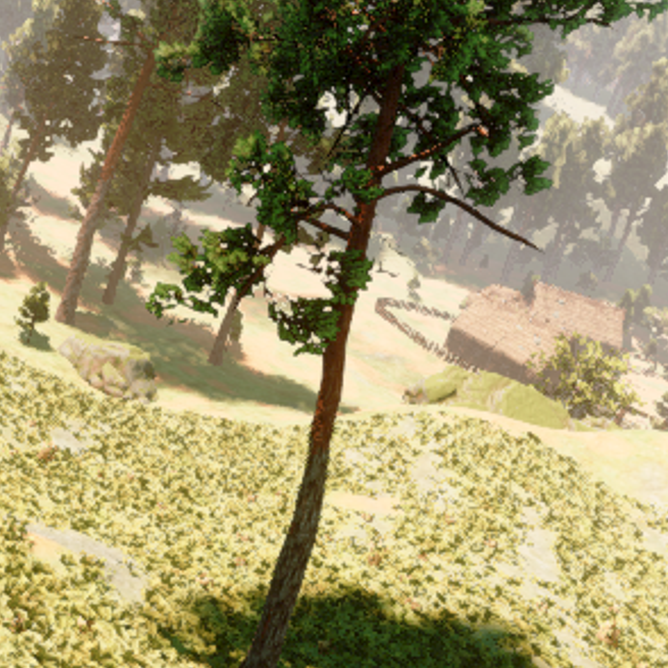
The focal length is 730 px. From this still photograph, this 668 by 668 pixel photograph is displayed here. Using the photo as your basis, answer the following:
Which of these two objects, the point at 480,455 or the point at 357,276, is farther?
the point at 480,455

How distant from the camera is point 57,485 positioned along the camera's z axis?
23.3 m

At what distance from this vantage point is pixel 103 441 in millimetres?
30468

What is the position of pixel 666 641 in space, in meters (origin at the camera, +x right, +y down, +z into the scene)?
(10.46, 9.53, 28.06)

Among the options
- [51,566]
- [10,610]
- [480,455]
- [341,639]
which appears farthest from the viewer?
[480,455]

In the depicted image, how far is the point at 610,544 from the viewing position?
3368 cm

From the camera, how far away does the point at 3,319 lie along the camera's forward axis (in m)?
43.3

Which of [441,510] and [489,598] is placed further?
[441,510]

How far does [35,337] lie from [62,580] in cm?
2814

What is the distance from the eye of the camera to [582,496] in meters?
36.1

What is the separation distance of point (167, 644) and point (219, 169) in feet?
131

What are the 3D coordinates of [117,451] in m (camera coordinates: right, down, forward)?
(-9.06, 4.60, 30.28)

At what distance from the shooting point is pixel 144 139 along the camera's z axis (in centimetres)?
5842

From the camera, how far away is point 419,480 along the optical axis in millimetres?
33733

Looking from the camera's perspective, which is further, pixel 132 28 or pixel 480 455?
pixel 132 28

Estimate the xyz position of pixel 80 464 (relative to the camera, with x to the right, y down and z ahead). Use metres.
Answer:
(-9.20, 4.51, 26.34)

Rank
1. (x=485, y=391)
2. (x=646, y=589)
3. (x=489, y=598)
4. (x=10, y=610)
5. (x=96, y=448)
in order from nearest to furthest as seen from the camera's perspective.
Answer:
(x=10, y=610) → (x=489, y=598) → (x=96, y=448) → (x=646, y=589) → (x=485, y=391)

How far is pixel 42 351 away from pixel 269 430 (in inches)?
537

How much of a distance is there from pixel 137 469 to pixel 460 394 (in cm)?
2000

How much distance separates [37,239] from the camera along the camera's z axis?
6925 cm

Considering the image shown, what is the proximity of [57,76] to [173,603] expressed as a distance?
48412 mm

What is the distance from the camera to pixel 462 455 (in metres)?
35.8

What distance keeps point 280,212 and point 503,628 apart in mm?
15103
